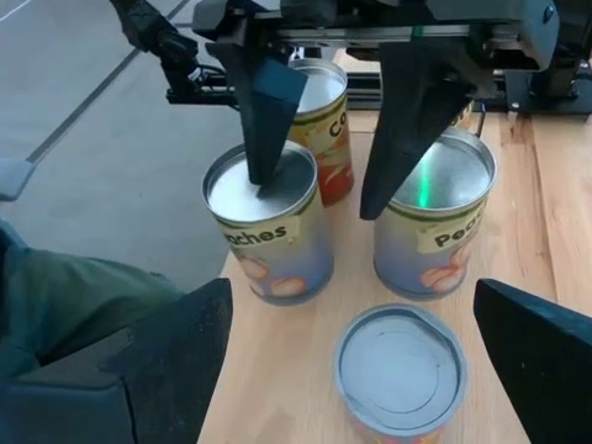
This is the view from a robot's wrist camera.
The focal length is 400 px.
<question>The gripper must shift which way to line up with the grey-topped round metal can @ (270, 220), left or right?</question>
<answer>Left</answer>
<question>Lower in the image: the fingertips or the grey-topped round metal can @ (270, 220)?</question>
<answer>The fingertips</answer>
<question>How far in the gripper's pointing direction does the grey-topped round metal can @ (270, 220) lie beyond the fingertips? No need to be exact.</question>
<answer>Approx. 11 centimetres</answer>
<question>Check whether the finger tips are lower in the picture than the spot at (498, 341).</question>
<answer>No</answer>
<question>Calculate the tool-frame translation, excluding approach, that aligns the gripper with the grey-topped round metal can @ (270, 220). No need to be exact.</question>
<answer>4 centimetres left; 2 centimetres down</answer>
